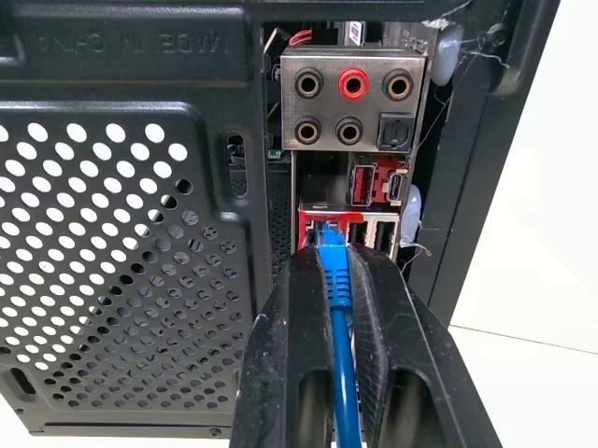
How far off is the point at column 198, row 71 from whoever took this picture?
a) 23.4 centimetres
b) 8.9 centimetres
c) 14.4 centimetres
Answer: b
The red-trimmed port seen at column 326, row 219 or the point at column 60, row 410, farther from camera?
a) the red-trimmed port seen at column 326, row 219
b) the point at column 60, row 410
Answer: b
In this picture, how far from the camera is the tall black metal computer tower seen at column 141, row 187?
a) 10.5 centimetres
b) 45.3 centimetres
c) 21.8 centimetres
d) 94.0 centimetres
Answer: a
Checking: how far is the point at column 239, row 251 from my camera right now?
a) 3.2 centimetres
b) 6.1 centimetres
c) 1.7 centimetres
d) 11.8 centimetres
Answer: d
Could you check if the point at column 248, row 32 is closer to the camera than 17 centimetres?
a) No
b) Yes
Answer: b
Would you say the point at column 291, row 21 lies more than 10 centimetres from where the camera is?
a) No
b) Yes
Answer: a
